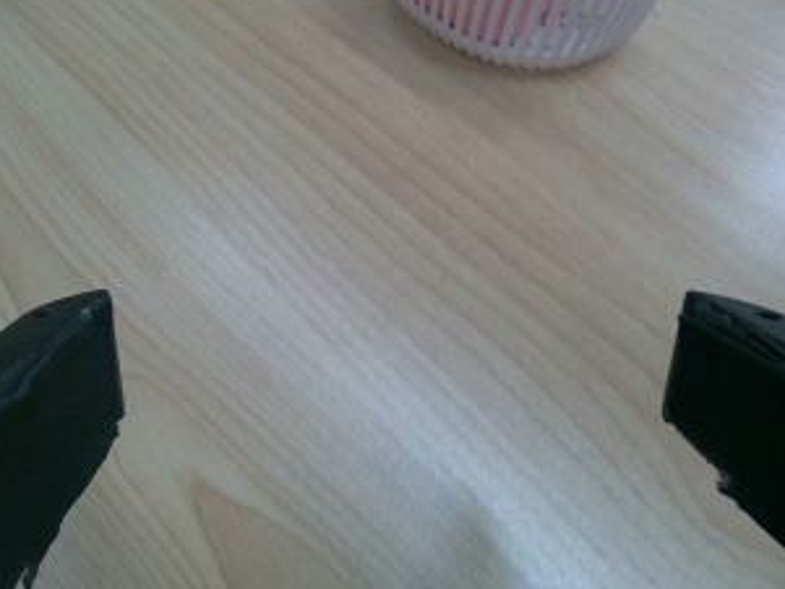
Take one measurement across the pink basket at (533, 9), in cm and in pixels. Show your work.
True size: about 9.4 cm
Edge pixels: (413, 16), (645, 16)
Size in pixels = 645 - 413 = 232 px
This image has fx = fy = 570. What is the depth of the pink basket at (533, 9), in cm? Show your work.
Distance from the camera = focal length * true size / size in pixels = 570 * 9.4 / 232 = 23.1 cm
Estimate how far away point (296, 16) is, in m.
0.262
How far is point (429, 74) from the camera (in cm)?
24.1
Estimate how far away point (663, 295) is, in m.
0.185
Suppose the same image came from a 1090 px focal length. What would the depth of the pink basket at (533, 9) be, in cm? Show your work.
Distance from the camera = focal length * true size / size in pixels = 1090 * 9.4 / 232 = 44.2 cm
